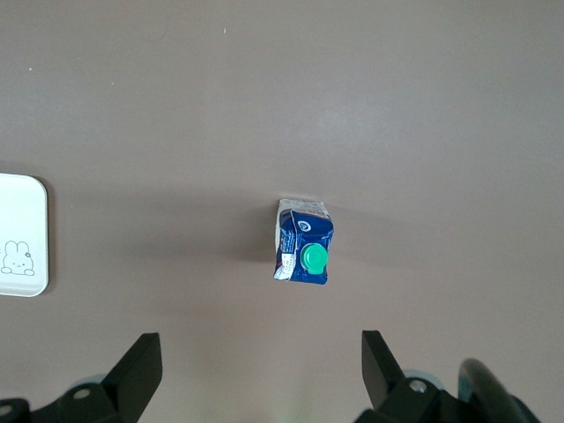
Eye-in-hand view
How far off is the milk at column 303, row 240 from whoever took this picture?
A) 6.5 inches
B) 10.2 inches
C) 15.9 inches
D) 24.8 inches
C) 15.9 inches

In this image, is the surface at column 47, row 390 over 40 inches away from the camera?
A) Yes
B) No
B) No

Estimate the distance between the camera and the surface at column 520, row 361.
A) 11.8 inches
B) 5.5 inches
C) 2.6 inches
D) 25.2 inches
D) 25.2 inches

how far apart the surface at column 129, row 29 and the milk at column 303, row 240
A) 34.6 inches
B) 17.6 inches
B) 17.6 inches

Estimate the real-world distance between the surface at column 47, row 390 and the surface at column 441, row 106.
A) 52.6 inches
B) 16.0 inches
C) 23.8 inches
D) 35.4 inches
D) 35.4 inches

